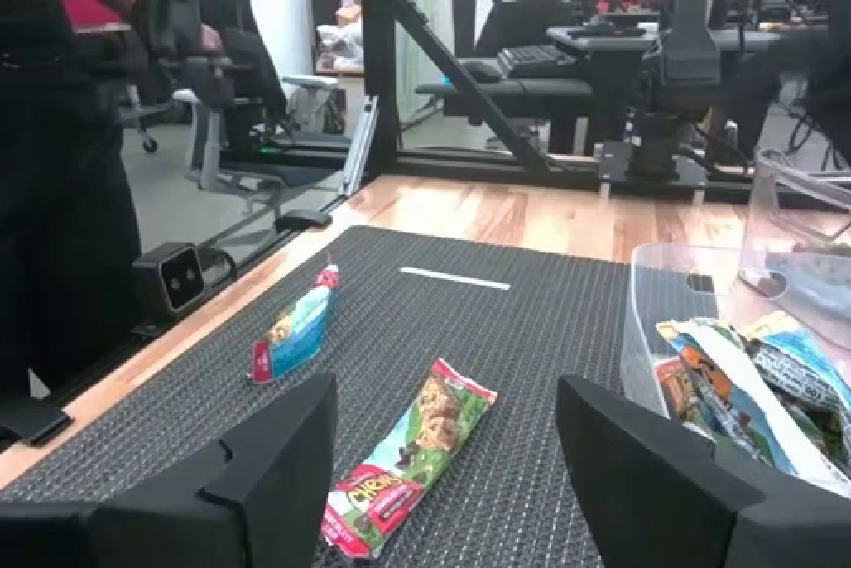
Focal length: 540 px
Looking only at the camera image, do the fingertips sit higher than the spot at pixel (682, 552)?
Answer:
yes
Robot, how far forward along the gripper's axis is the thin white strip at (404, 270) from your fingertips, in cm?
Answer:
38.5 centimetres
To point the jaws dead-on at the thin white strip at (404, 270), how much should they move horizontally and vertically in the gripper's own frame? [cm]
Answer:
left by 0.7 centimetres, down by 9.4 centimetres
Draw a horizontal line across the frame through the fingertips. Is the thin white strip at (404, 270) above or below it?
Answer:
above
